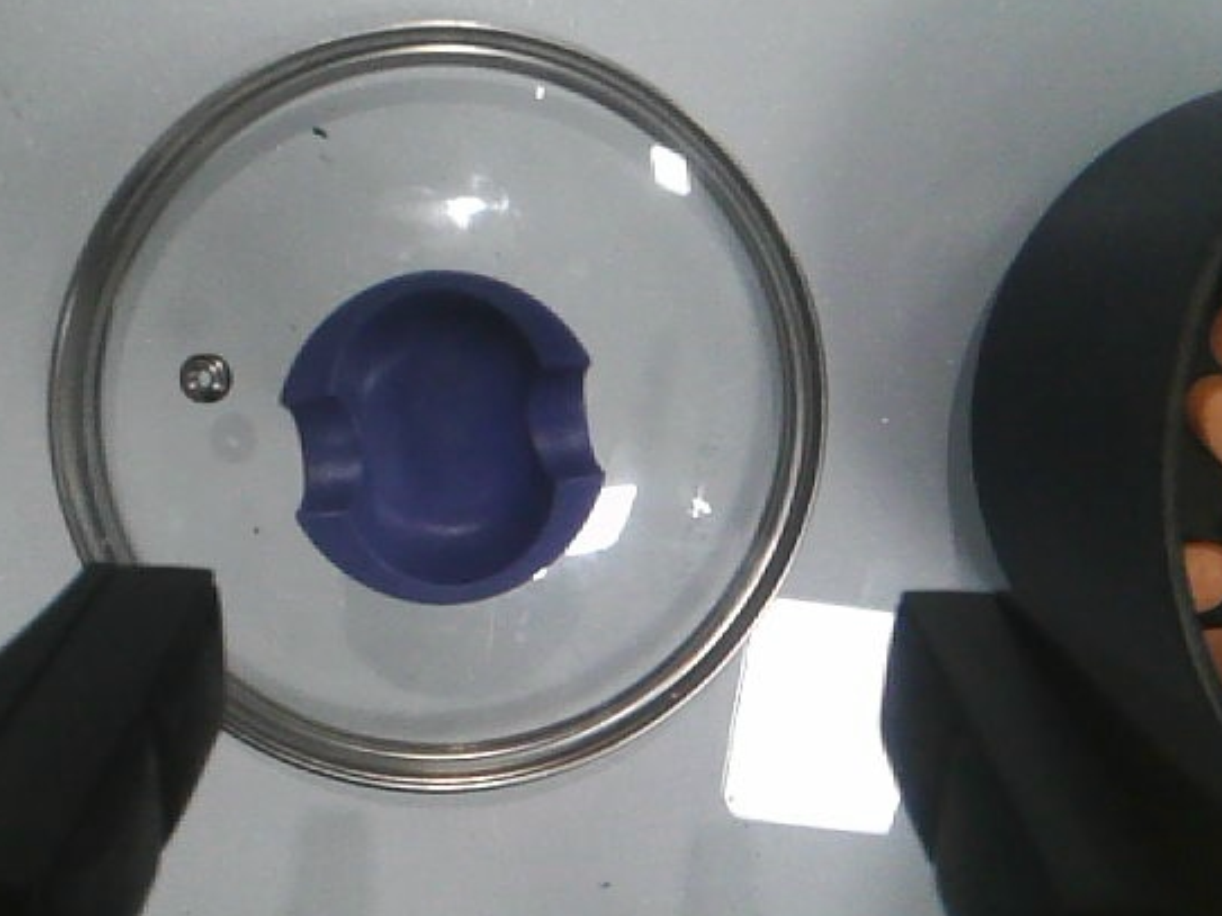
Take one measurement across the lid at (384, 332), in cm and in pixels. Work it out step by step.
Physical size ≈ 17.4 cm
Edges: (194, 111), (692, 692)
Size in pixels = sqrt((692 - 194)^2 + (692 - 111)^2) = 765 px
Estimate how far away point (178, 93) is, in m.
0.25
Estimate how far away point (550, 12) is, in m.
0.26
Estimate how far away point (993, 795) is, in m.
0.08
